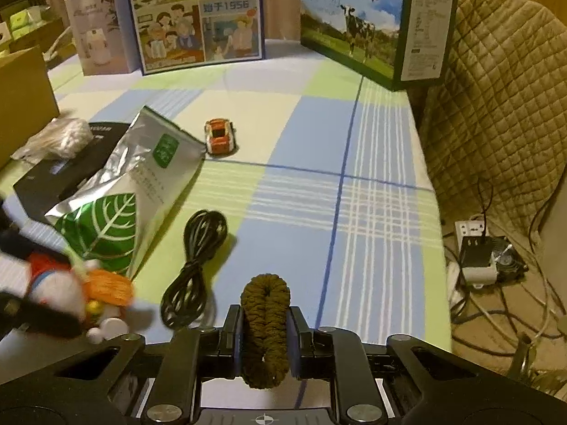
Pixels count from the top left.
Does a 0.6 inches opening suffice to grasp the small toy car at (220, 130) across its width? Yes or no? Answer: no
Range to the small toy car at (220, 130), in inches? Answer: 13.8 inches
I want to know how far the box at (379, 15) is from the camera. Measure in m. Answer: 0.399 meters
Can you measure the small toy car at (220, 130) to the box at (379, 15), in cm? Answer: 29.8 centimeters
